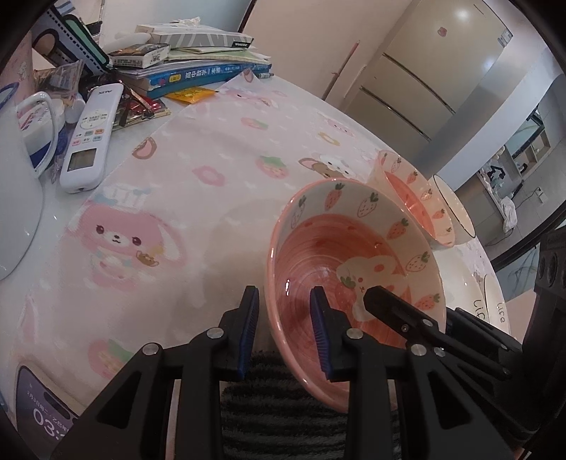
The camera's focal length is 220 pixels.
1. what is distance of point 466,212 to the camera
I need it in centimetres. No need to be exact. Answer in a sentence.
From the lens, point 466,212 is about 27 cm away.
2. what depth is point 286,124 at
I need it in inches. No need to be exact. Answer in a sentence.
From where the picture was taken, point 286,124 is about 10 in away.
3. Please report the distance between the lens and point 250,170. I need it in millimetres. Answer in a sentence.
The camera sees point 250,170 at a depth of 188 mm.
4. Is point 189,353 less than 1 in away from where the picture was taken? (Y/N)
N
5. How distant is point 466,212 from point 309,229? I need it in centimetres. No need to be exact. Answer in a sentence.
A straight line from point 309,229 to point 466,212 would be 33 cm long.
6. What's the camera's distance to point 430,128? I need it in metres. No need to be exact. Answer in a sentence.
The camera is separated from point 430,128 by 0.92 m.
